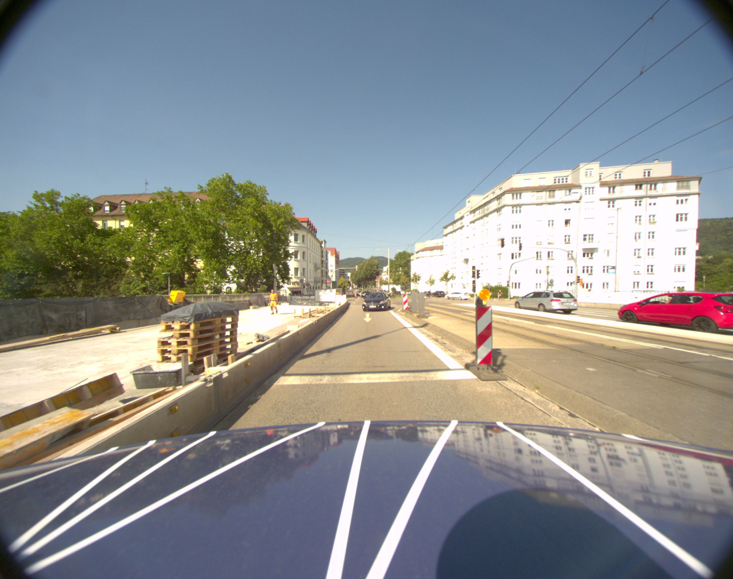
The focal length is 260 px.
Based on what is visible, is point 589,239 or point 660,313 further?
point 589,239

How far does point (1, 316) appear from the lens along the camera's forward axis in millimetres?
7901

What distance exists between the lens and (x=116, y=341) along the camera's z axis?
9212 mm

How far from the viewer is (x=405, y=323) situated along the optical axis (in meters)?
12.2

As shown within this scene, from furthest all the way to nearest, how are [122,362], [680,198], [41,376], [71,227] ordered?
1. [680,198]
2. [71,227]
3. [122,362]
4. [41,376]

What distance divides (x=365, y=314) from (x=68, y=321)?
44.9 feet

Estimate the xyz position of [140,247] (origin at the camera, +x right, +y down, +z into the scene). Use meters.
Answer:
(-26.70, -5.21, 30.15)

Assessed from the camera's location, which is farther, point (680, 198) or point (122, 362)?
point (680, 198)

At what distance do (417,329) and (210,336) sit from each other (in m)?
7.40

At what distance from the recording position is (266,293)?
33095mm

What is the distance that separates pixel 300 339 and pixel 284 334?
3249mm

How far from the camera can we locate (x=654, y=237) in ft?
143

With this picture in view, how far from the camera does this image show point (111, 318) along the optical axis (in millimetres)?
11194

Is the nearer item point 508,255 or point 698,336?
point 698,336

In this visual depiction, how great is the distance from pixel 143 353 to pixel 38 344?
3.31 meters

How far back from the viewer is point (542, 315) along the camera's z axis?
14629mm

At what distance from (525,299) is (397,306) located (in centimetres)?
1069

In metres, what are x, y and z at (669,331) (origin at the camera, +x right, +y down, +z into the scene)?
(10.54, 1.35, 8.99)

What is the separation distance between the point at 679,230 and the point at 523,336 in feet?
196

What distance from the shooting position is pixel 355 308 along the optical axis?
2332 cm

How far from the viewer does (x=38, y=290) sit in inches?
1283

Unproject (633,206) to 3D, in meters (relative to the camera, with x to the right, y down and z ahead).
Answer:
(45.29, -14.65, 43.86)

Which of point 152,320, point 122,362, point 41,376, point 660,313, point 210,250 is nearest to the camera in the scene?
point 41,376
